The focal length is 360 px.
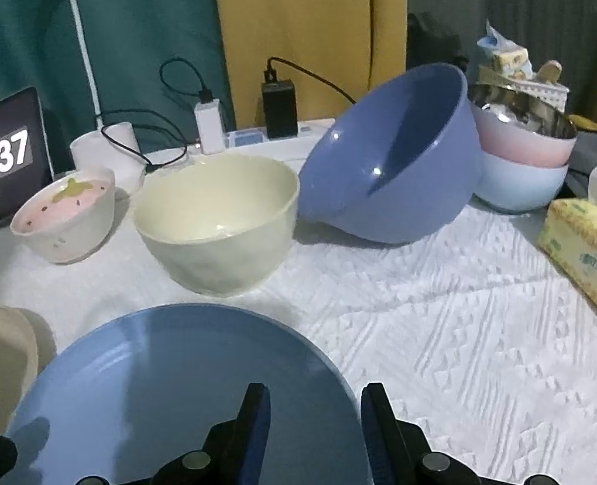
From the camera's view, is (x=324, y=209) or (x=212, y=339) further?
(x=324, y=209)

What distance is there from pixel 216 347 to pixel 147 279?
113mm

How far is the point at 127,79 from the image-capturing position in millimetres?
411

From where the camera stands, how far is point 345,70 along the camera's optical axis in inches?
16.92

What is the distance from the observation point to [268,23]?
14.98 inches

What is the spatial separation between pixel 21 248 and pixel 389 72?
0.509 m

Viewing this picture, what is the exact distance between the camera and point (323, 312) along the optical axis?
0.777 ft

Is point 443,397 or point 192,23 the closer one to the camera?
point 443,397

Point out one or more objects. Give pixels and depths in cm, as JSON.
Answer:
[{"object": "mustard-yellow curtain", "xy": [308, 3], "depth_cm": 36.4}, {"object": "white quilted cloth", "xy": [466, 337], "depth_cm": 20.6}, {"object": "blue plate", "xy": [179, 442], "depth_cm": 16.5}, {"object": "cream bowl", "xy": [215, 220], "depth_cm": 30.6}]

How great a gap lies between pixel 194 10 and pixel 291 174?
321 millimetres

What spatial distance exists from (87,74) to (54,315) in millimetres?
304

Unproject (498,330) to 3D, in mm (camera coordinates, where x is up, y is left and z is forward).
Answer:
(-54, -133, 207)

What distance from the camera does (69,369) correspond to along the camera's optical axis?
17.8 cm

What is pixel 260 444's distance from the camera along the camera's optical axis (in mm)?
86

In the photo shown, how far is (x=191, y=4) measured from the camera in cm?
38.5

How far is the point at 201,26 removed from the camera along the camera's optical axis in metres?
0.407

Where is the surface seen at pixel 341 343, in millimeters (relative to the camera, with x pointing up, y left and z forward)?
(-62, -26, 215)

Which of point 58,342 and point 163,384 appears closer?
point 163,384
